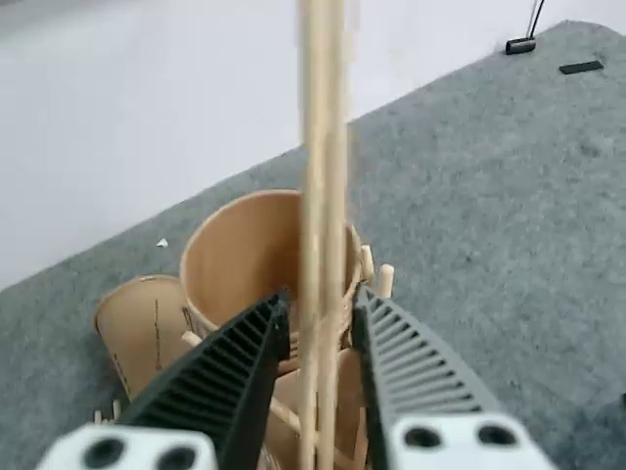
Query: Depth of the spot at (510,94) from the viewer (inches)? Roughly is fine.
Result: Its depth is about 21 inches.
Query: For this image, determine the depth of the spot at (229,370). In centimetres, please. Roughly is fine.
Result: The spot at (229,370) sits about 10 centimetres away.
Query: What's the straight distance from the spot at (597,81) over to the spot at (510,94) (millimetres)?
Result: Around 102 millimetres, point to point.
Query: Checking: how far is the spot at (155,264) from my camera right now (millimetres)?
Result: Maybe 428 millimetres.
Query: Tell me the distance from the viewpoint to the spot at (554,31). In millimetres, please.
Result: That's 620 millimetres.
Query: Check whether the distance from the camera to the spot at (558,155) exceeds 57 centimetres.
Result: No
